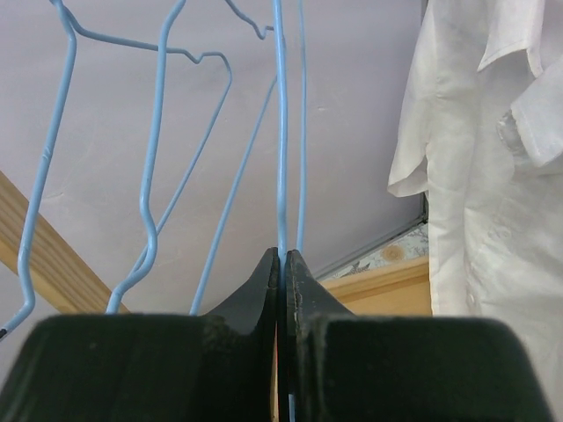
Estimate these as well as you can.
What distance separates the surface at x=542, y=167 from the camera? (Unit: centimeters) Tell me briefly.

About 20 cm from the camera.

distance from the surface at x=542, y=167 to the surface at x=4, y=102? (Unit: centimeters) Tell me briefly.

My estimate is 47 cm.

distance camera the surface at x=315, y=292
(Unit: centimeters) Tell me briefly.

10 cm from the camera.

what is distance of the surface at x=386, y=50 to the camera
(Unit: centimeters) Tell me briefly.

About 49 cm from the camera.

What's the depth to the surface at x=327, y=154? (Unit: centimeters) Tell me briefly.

Maybe 54 cm.

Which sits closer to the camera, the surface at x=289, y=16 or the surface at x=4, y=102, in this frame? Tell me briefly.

The surface at x=4, y=102 is nearer.

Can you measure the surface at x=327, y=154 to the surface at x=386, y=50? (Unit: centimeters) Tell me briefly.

Straight line: 17 cm.

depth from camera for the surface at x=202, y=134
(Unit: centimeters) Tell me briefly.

Maybe 44 cm.

